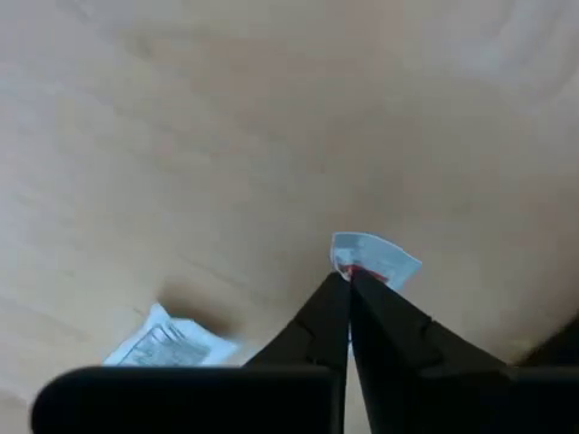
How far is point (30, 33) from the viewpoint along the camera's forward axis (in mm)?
92

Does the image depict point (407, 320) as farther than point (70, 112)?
No

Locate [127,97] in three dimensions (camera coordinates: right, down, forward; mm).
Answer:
(-40, -29, 97)

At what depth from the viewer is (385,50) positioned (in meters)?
0.090

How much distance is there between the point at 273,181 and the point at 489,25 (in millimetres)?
63

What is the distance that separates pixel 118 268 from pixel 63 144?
0.040 meters

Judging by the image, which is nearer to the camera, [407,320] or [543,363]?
[407,320]

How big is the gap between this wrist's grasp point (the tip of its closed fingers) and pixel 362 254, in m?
0.012

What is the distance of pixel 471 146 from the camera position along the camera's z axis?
3.91 inches

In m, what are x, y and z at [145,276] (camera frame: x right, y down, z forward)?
(-0.045, 0.019, 0.123)

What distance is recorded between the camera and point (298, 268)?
0.119 meters

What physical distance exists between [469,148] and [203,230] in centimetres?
7.7

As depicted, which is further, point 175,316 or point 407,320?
point 175,316

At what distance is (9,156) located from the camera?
10.6 centimetres

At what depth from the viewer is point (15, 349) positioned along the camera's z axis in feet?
0.459

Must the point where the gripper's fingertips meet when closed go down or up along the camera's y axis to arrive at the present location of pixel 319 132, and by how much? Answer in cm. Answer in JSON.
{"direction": "up", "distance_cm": 4.1}

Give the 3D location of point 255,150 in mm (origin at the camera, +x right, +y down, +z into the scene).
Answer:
(-9, -17, 102)

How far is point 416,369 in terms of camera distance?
5.6 cm

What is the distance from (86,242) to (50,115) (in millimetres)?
38

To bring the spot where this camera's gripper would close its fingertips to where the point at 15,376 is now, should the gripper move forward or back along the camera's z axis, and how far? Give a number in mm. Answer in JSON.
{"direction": "forward", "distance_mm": 38}

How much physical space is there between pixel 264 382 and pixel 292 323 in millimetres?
38

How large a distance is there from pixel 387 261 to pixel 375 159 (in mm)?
32

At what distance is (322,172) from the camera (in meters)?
0.105

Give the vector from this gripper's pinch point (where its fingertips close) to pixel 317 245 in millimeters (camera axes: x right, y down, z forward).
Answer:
(-7, -11, 7)

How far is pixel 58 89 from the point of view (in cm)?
9.7
